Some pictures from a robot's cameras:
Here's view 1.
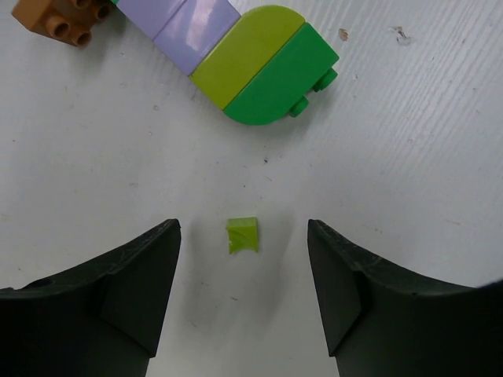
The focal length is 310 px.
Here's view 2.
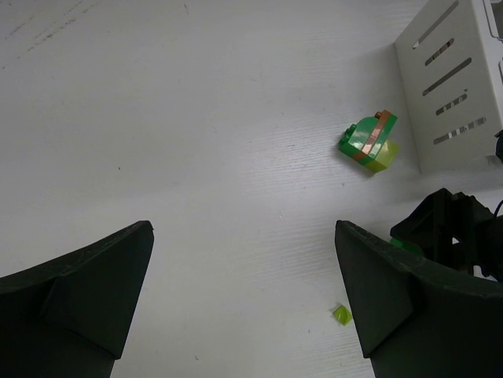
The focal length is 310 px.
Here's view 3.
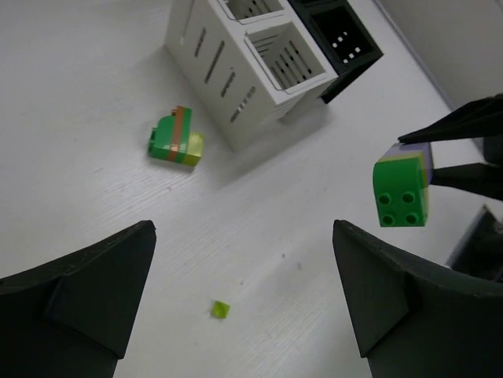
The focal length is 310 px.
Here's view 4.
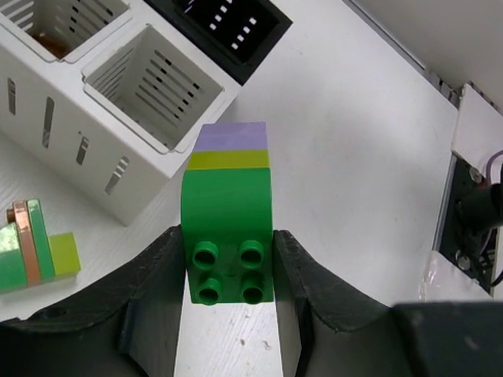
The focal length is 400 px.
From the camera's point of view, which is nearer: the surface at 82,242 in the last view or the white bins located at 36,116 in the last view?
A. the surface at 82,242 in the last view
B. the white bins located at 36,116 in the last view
B
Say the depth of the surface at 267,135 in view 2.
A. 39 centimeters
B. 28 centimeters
A
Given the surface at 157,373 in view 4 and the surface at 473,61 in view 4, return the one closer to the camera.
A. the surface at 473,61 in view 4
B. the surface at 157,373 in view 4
B
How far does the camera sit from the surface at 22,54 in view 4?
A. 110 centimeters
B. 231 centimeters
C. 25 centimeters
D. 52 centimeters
C
